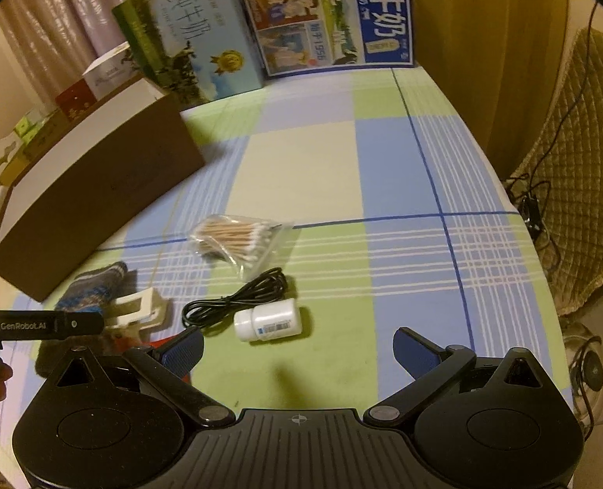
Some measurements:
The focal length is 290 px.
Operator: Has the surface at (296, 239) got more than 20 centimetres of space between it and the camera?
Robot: yep
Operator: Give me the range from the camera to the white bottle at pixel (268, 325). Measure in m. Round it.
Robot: approximately 0.20 metres
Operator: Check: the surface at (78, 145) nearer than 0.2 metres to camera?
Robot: nope
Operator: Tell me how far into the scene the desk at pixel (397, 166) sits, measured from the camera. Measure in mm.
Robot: approximately 301 millimetres
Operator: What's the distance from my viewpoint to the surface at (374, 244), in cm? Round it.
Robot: approximately 25 centimetres
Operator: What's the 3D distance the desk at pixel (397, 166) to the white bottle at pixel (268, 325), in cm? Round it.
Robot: approximately 22 centimetres
